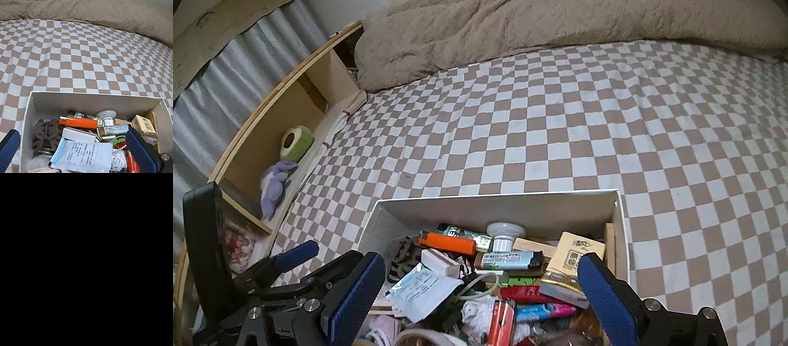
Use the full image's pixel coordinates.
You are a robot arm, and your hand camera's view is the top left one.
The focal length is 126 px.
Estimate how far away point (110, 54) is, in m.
0.510
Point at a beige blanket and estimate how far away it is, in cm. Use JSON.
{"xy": [73, 5], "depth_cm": 61.6}
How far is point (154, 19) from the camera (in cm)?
61.7
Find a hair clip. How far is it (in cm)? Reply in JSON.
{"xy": [46, 134], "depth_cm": 22.1}
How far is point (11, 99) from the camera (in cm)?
32.5
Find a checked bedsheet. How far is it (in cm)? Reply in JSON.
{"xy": [53, 56], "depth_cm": 44.3}
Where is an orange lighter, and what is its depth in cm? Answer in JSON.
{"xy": [78, 123], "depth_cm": 25.4}
